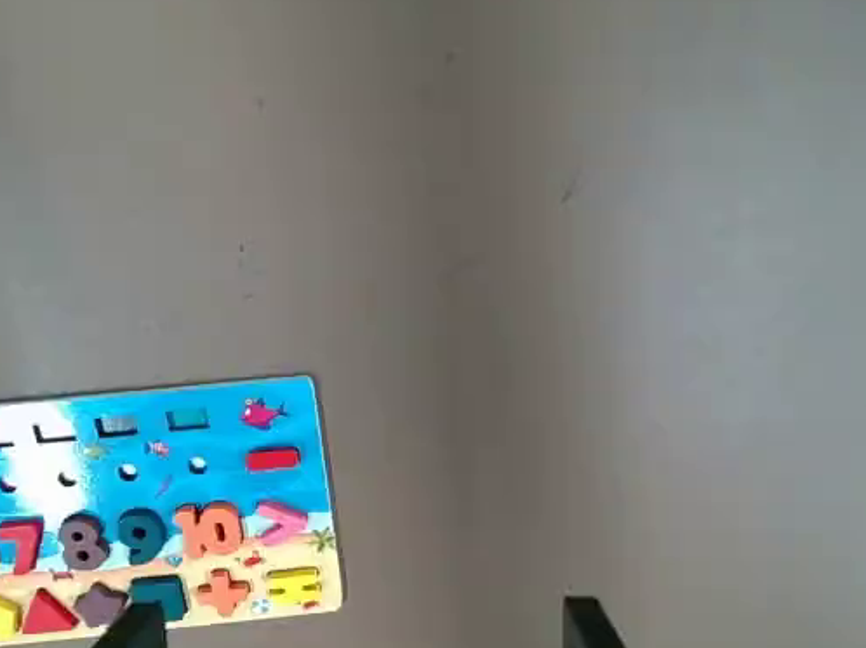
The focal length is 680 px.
- the printed pink fish at pixel (259, 416) horizontal side vs hand: left
- the blue-and-tan toy board at pixel (13, 523) left-right relation to gripper: left
- the red block at pixel (272, 457) sideways distance from gripper: left: 7.9 centimetres
- gripper advance needed to reach the blue-and-tan toy board at pixel (13, 523): 27.2 centimetres
- remaining gripper advance to the printed pink fish at pixel (259, 416): 26.9 centimetres
